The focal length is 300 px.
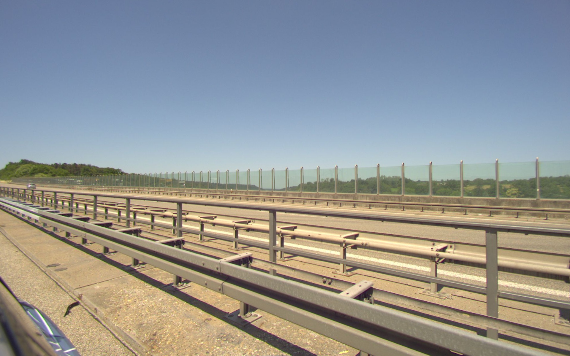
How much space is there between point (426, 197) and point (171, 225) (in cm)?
1810

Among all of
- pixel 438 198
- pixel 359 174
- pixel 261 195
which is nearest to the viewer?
pixel 438 198

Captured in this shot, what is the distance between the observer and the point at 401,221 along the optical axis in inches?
609

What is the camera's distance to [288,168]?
102 feet

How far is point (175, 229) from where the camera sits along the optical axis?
9.90 meters

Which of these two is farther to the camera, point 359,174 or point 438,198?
point 359,174

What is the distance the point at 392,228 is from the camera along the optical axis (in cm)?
1225

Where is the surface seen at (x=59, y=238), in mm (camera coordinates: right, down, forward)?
(-5637, 1512, 7553)

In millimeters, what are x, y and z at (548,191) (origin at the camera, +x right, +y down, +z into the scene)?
(15730, 842, 17395)

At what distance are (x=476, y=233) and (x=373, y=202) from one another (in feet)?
40.0

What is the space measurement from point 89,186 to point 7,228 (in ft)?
251

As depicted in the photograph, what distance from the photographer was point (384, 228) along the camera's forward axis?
12224mm

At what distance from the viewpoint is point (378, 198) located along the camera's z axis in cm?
2417

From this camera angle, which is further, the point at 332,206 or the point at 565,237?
the point at 332,206

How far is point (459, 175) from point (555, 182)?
16.0 feet

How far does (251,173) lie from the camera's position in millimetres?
35117

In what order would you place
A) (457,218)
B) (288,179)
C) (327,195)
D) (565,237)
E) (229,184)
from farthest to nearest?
(229,184), (288,179), (327,195), (457,218), (565,237)

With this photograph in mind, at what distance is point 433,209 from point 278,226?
14.6m

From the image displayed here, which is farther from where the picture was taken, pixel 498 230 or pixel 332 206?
pixel 332 206

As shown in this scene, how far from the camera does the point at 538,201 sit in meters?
17.6

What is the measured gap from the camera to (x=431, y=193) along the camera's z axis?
2155 cm

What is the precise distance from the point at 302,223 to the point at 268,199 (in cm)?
1708

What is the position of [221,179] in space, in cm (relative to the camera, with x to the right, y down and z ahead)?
(-775, 36, 3849)
